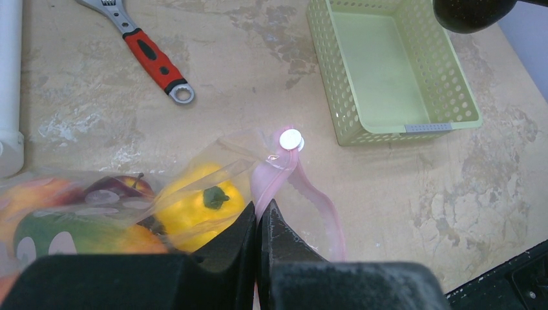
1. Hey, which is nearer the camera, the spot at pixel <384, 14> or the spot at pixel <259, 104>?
The spot at pixel <259, 104>.
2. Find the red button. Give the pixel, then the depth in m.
This photo doesn't show any red button.
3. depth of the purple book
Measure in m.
I don't see a purple book.
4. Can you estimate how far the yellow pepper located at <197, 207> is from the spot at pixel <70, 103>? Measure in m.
Estimated: 0.26 metres.
